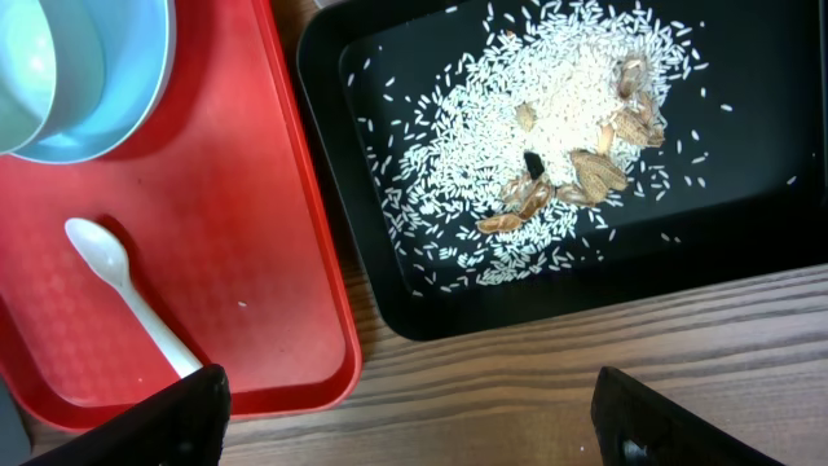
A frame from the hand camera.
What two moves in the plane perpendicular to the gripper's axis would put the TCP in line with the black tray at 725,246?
right: 0.184m, down: 0.038m
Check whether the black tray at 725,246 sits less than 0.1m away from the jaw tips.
nope
